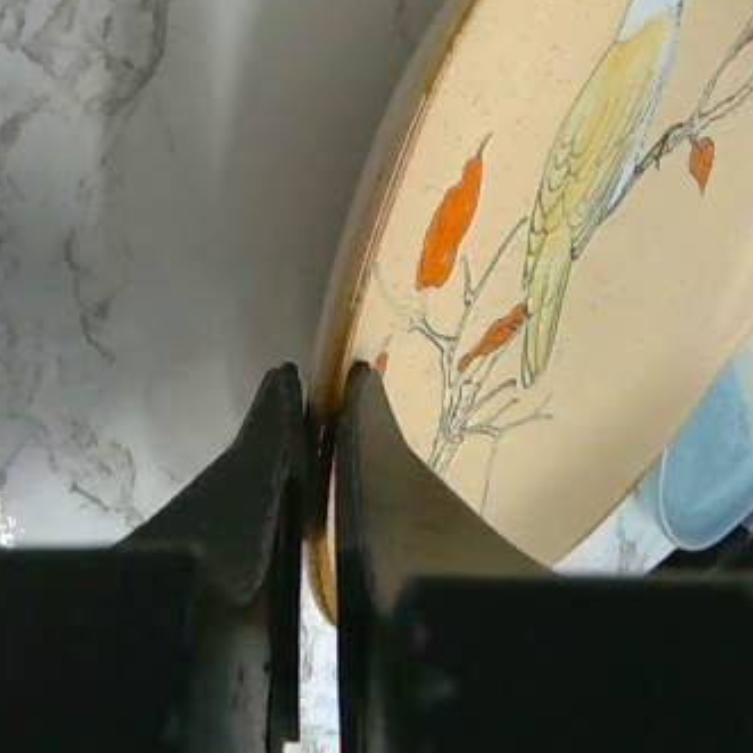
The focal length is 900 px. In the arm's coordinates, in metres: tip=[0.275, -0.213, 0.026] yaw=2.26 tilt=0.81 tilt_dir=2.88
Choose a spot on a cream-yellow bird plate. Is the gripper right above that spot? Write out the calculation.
Cream-yellow bird plate: at (601, 180)
Spot straight below the gripper: (249, 332)
Error right in the picture ≈ 0.081 m
Error up in the picture ≈ 0.015 m
Picture right, in the arm's axes = (cos(yaw), sin(yaw)) = (cos(2.26), sin(2.26)) = (-0.636, 0.772)
Picture up, in the arm's axes = (-sin(yaw), cos(yaw)) = (-0.772, -0.636)
Move = error right × picture right + error up × picture up = 0.081 × (-0.636, 0.772) + 0.015 × (-0.772, -0.636) = (-0.063, 0.053) m
Target = tip + move = (0.275, -0.213) + (-0.063, 0.053) = (0.212, -0.160) m
Distance to move = √((-0.063)² + 0.053²) = 0.082 m
Lined up (within 0.02 m)? 0.082 ≥ 0.02, so no
